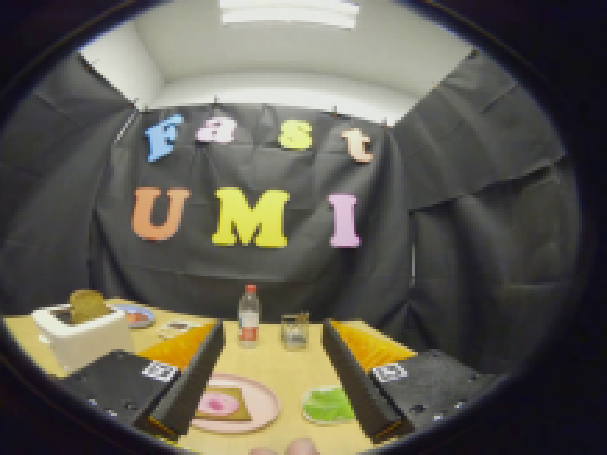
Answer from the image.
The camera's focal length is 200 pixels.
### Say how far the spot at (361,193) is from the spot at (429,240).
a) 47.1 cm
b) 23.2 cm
a)

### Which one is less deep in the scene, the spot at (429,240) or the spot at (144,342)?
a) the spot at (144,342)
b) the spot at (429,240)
a)

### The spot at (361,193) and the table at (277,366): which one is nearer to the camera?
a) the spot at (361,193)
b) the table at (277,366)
b)

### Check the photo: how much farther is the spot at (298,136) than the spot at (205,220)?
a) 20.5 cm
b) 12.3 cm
a)

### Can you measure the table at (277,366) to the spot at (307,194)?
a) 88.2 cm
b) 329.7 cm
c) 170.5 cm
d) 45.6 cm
a)

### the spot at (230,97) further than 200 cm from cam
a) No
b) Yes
a)

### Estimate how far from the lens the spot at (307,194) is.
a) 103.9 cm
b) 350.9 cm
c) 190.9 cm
a)

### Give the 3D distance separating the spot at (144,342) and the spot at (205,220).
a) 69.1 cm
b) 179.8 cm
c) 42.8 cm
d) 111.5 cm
a)

